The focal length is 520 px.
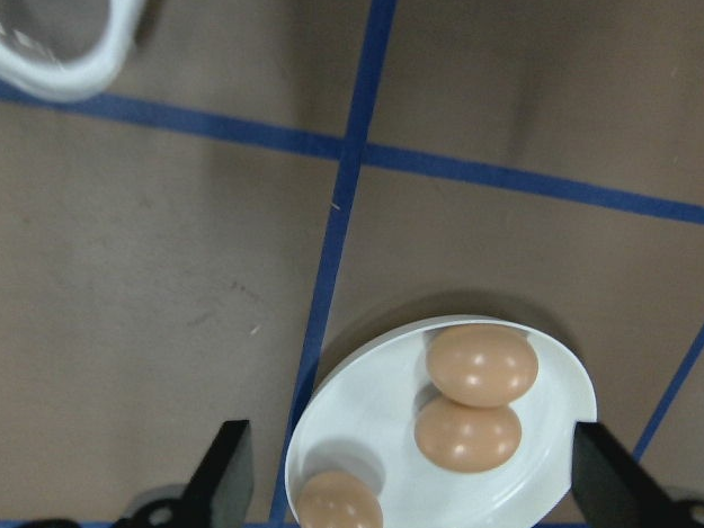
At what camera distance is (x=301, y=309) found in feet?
0.862

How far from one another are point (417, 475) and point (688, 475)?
0.702 feet

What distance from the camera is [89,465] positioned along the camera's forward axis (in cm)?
28.4

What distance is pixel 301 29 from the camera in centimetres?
20.4

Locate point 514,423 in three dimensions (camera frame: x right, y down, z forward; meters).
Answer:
(0.087, 0.086, 0.277)

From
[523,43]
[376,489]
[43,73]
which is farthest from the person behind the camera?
[376,489]

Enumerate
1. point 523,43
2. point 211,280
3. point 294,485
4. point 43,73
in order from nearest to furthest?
point 43,73
point 523,43
point 211,280
point 294,485

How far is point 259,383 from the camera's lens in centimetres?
27.9

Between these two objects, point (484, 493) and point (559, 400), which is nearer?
point (559, 400)

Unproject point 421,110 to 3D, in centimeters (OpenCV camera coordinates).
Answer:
(3.0, -6.7, 22.7)

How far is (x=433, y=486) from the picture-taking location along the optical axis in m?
0.329

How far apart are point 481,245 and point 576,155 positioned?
0.062 metres

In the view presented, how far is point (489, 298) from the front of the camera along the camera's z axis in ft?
0.914

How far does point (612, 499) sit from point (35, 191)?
0.753ft

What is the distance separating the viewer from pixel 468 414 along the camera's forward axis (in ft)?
0.876

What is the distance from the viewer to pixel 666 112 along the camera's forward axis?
24.6 centimetres

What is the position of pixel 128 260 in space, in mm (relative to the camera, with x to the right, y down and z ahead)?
(-101, -2, 237)

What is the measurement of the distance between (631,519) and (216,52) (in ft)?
0.654

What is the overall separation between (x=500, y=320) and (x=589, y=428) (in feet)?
0.430

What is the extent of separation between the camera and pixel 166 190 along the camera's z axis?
22.5 cm

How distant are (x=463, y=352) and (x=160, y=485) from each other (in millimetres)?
190

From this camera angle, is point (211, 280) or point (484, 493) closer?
point (211, 280)

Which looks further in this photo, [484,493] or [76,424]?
[484,493]
